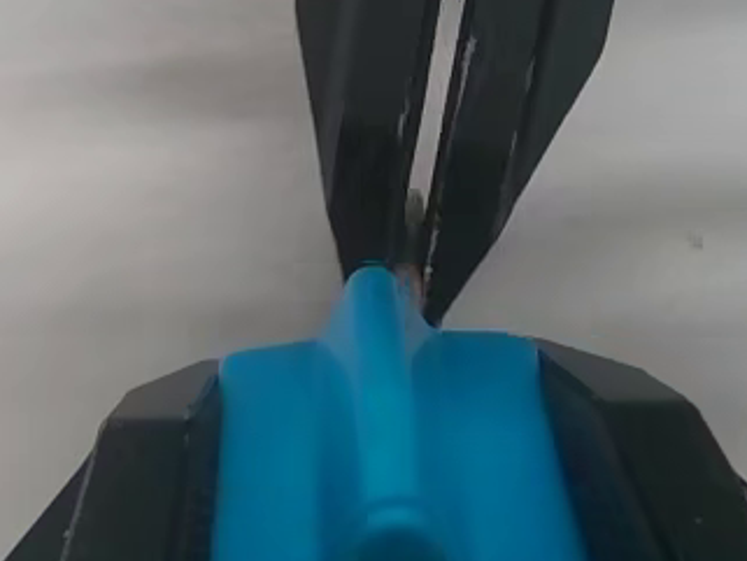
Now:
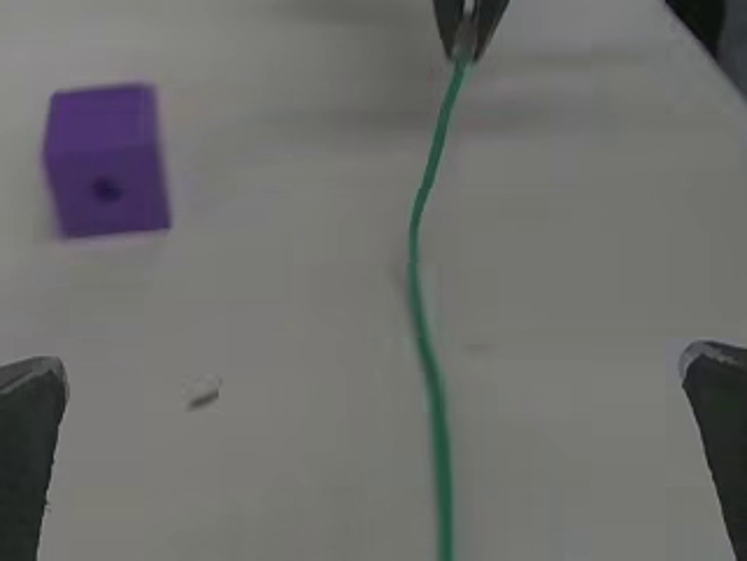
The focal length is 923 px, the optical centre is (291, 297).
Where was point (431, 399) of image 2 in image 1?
out of view
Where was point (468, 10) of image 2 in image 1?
moved
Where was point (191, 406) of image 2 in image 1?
out of view
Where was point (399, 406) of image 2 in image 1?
out of view
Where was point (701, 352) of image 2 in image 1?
on the gripper
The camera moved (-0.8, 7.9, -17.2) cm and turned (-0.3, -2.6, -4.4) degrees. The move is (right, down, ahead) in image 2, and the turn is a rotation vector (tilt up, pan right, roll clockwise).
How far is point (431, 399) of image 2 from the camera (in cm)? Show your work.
In image 1: out of view, so can't triangulate
Depth by eye ≈ 21.4 cm
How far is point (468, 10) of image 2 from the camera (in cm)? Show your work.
In image 1: it moved, so can't triangulate
Depth by eye ≈ 25.3 cm
